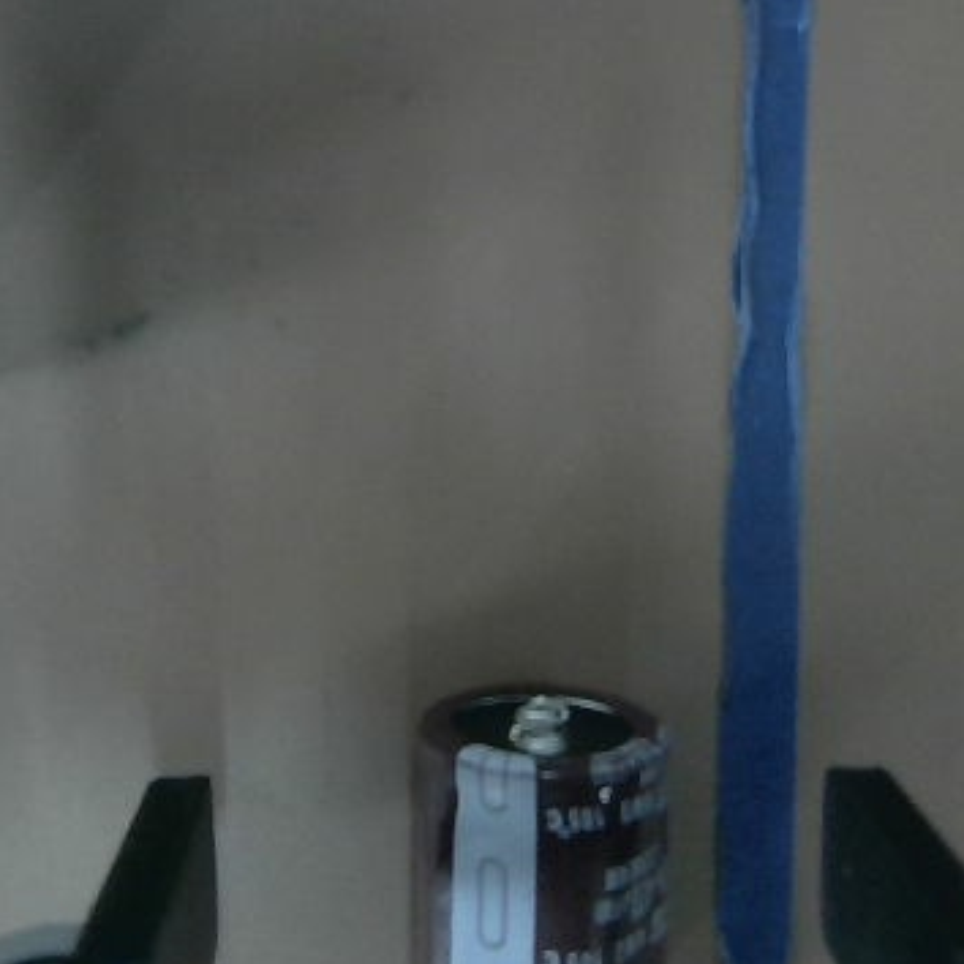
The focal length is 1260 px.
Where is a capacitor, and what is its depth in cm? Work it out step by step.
Position in the image: (535, 777)
Endpoints: (415, 853), (665, 853)
Apparent span = 665 − 415 = 250 px
Physical span ≈ 2.9 cm
Depth = focal length × physical span / apparent span = 1260 × 2.9 / 250 = 14.6 cm
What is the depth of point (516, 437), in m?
0.165
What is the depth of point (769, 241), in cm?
16.7
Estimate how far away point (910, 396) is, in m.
0.170
